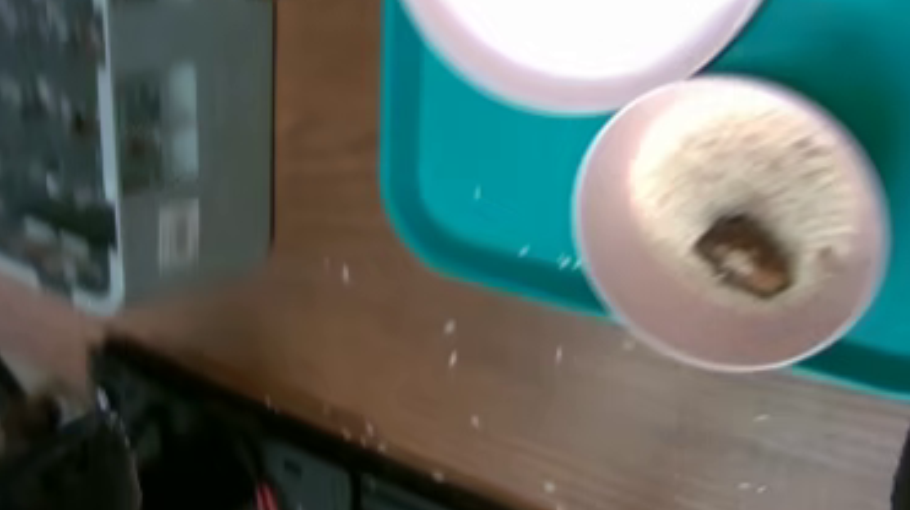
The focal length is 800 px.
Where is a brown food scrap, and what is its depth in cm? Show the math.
Location: (739, 251)
Edge pixels: (712, 224), (778, 290)
Apparent size = √((778 - 712)² + (290 - 224)²) = 93 px
Actual size ≈ 3.8 cm
Distance from the camera = focal length × actual size / apparent size = 800 × 3.8 / 93 = 32.7 cm
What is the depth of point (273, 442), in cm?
50.7
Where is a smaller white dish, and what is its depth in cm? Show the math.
Location: (727, 332)
Edge pixels: (620, 112), (842, 334)
Apparent size = √((842 - 620)² + (334 - 112)²) = 314 px
Actual size ≈ 12.3 cm
Distance from the camera = focal length × actual size / apparent size = 800 × 12.3 / 314 = 31.3 cm
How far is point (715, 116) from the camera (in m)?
0.329
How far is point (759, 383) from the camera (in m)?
0.373
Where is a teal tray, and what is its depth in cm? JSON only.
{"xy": [879, 30], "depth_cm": 31.2}
